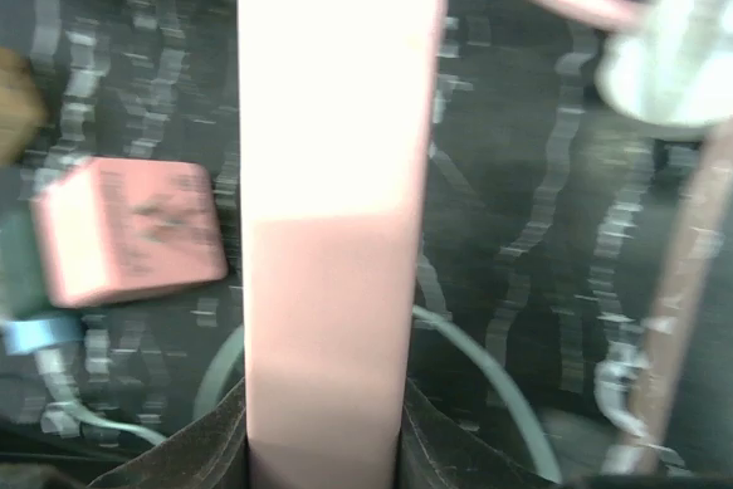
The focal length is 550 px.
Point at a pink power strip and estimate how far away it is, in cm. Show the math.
Pixel: (332, 189)
Edges: (244, 300), (411, 300)
Size in pixels = 411 - 244 = 167 px
Real size ~ 2.8 cm
Distance from the camera = focal length * real size / size in pixels = 550 * 2.8 / 167 = 9.2 cm
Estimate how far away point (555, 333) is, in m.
0.206
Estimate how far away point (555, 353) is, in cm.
20.7
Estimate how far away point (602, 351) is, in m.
0.198
